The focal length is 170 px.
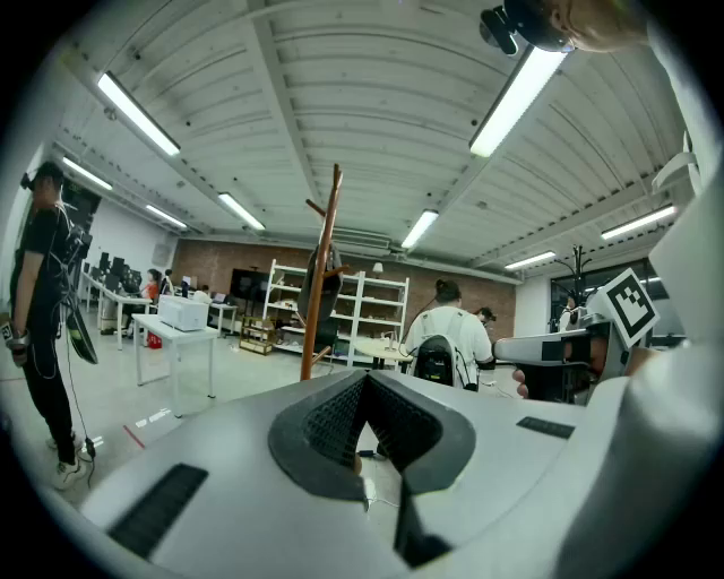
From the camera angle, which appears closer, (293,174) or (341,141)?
(341,141)

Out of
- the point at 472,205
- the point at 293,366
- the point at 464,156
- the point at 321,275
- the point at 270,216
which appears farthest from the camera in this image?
the point at 270,216

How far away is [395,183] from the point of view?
2014 mm

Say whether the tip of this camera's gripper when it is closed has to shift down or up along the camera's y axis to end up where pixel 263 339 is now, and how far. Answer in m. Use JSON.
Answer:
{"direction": "down", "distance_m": 1.065}

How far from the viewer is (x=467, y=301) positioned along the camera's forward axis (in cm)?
403.2

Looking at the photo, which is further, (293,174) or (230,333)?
(230,333)

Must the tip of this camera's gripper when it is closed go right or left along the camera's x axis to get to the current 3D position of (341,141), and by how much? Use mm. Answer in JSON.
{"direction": "left", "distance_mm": 241}

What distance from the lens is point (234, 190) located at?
229.0 centimetres

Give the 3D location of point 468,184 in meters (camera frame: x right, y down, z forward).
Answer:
(1.105, -1.078, 1.472)

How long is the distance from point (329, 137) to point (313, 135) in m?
0.167

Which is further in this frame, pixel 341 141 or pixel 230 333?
pixel 230 333

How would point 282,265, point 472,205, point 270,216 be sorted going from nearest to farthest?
point 472,205 < point 270,216 < point 282,265

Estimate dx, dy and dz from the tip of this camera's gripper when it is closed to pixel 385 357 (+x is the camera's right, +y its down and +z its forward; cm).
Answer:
(22.5, 71.2, 165.1)

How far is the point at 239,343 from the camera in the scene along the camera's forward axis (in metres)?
2.925

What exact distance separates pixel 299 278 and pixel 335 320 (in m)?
1.370

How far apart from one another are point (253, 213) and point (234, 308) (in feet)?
7.543

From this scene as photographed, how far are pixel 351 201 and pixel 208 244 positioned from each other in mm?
4528

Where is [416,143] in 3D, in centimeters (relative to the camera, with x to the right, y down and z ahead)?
(52.1, -141.6, 134.1)

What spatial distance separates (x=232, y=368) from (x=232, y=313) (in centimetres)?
219.4

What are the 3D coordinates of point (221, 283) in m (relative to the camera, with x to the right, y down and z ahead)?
(-3.777, -0.106, 3.773)

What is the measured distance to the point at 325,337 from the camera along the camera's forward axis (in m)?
2.966

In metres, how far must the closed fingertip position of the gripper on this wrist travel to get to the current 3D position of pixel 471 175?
2.100

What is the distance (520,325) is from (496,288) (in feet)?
4.175

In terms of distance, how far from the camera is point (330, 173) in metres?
1.949

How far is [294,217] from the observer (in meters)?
3.200

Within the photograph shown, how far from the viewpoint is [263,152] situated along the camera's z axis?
5.090 ft

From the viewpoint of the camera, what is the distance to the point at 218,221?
3.327 metres
